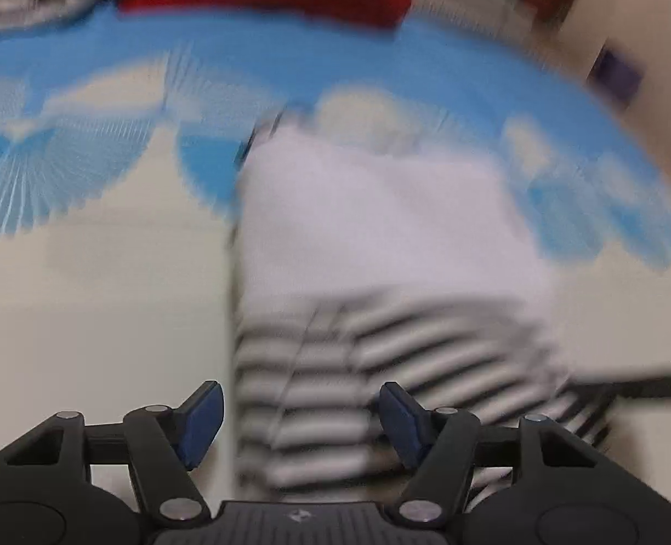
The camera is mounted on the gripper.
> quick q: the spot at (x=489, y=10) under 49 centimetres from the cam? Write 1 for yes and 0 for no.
0
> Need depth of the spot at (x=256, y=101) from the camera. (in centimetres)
41.8 centimetres
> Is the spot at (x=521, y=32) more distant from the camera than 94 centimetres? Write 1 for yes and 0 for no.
1
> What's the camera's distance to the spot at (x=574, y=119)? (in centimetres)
74.0 centimetres
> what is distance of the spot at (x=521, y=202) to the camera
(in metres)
0.434 metres
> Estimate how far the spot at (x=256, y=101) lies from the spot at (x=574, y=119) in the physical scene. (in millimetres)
708 millimetres
